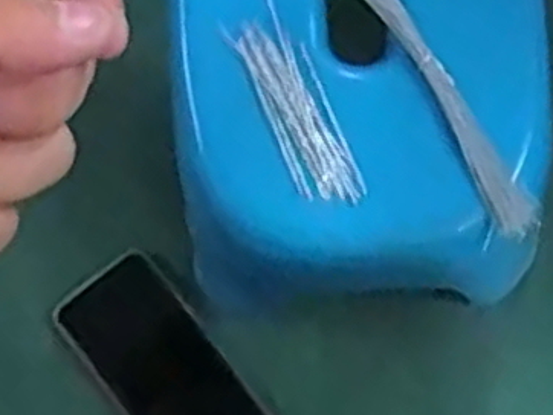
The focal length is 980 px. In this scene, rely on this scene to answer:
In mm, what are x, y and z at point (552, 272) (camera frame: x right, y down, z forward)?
(192, 45, 674)

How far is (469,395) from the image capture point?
0.666 meters

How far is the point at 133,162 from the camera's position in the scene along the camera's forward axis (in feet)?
2.336

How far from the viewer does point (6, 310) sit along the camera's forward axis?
71.7 cm

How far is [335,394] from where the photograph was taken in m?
0.670

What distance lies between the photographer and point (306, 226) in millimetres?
520

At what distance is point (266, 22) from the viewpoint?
1.716 ft

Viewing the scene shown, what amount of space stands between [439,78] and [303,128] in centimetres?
7.6

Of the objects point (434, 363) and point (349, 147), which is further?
point (434, 363)

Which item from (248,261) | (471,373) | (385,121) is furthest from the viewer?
(471,373)

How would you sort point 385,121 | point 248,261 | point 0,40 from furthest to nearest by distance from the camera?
1. point 248,261
2. point 385,121
3. point 0,40

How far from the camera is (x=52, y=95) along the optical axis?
0.779 feet

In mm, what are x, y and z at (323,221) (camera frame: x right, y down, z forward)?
(25, 8, 517)

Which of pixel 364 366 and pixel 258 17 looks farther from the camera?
pixel 364 366

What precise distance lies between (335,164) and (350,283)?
7.7cm

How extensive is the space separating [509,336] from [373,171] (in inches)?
8.64

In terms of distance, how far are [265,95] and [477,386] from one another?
277 millimetres

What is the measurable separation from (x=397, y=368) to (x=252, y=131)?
23.6cm

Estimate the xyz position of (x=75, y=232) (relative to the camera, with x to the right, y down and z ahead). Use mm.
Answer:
(-145, 18, 718)

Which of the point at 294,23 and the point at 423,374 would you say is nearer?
the point at 294,23

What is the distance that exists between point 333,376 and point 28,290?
0.754ft

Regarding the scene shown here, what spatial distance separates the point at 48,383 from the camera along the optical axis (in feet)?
2.289

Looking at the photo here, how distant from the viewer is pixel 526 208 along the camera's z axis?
1.645 feet
